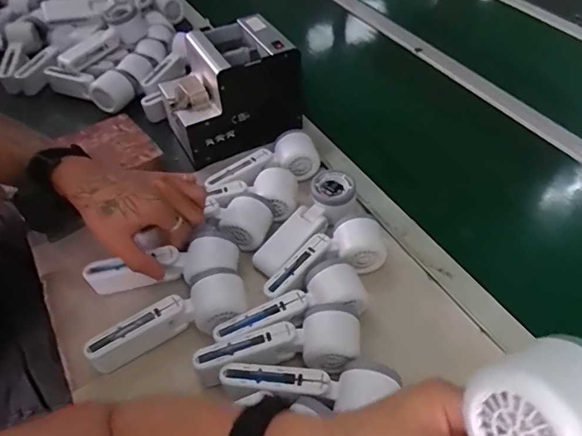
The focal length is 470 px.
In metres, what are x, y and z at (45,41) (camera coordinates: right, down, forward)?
(-0.414, -0.299, 0.813)

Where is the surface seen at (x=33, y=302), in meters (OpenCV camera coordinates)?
(-0.490, 0.162, 0.909)

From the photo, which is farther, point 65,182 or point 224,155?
point 224,155

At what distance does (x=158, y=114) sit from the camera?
2.464 ft

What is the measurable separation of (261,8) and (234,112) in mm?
852

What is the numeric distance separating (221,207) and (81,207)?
0.531ft

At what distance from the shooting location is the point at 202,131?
25.45 inches

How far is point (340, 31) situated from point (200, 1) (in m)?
0.65

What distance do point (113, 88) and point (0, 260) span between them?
0.37 metres

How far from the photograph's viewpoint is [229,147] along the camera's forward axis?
694 millimetres

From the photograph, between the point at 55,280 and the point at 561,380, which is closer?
the point at 561,380

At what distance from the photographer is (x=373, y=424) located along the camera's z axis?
0.26 m

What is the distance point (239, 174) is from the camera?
626 millimetres

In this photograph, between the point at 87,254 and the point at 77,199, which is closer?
the point at 77,199

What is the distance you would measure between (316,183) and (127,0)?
51.6cm

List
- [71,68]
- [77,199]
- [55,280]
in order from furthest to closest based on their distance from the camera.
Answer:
[71,68], [55,280], [77,199]

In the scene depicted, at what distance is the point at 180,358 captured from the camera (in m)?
0.52

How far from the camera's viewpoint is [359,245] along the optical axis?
21.74 inches

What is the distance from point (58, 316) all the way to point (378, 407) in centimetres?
40.2

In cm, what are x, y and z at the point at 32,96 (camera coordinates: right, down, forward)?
(-41.6, -19.6, 77.4)

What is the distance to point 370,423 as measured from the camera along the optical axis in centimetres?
25.9

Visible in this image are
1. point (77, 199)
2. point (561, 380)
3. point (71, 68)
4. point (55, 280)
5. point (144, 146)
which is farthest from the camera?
point (71, 68)

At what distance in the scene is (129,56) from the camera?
79.5cm
